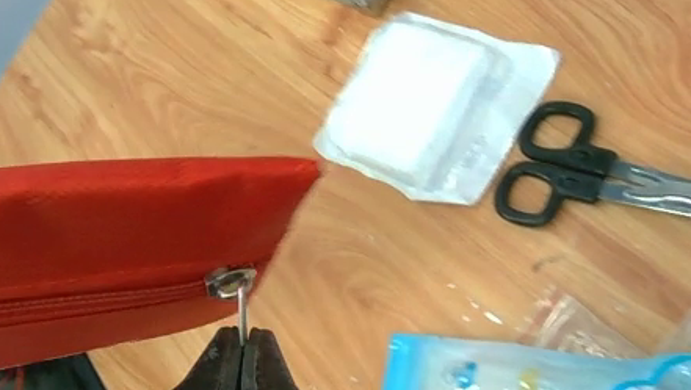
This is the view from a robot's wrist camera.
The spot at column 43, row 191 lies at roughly 10.5cm from the camera.
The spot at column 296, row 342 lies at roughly 37.3cm from the camera.
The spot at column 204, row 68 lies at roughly 48.3cm from the camera.
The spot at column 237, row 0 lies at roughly 48.8cm from the camera.
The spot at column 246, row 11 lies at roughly 47.9cm from the camera.
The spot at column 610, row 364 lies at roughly 27.1cm from the camera.
